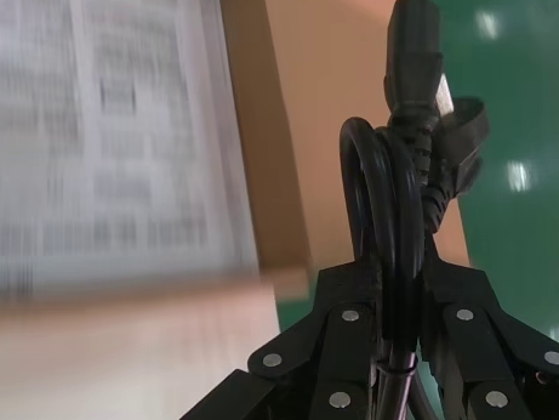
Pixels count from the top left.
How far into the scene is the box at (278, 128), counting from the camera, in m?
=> Estimated at 0.348 m.
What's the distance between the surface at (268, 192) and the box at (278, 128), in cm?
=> approx 4.2 cm
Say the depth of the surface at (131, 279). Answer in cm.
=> 31.6 cm.
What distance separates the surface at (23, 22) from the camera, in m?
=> The depth is 0.325 m.
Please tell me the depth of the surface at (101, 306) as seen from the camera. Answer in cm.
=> That's 29.5 cm.
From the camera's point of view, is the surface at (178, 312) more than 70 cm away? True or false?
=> False.
